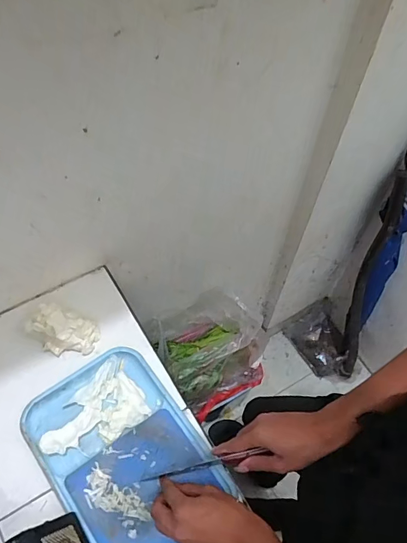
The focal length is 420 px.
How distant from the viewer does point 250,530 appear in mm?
429

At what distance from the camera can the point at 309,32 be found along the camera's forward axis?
1.922ft

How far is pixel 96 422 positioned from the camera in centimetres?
59.4

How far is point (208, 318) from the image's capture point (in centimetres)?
113.3

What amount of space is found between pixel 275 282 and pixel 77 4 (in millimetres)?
848

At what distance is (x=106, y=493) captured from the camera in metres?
0.531

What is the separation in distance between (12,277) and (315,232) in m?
0.698

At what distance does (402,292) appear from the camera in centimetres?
117.5

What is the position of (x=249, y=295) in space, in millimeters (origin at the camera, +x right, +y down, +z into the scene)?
(131, 70, 1177)

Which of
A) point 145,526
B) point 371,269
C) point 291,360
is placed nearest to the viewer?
point 145,526

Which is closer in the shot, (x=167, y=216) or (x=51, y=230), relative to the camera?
(x=51, y=230)

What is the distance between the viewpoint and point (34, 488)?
55.7cm

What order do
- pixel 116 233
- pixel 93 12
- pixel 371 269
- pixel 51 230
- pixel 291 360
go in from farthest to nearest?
1. pixel 291 360
2. pixel 371 269
3. pixel 116 233
4. pixel 51 230
5. pixel 93 12

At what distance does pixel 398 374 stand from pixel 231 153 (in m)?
0.446

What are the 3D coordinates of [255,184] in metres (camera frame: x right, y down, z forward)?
(0.101, -0.164, 0.822)

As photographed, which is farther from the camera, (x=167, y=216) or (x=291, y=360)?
(x=291, y=360)

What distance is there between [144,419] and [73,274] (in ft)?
0.921

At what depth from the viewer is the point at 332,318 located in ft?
5.042

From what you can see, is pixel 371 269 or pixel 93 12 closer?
pixel 93 12

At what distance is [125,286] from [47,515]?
0.417m

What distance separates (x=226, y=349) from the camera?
968 mm

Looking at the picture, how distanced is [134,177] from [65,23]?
0.782 feet

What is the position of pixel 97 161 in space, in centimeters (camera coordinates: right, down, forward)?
(-13.9, -14.3, 57.4)
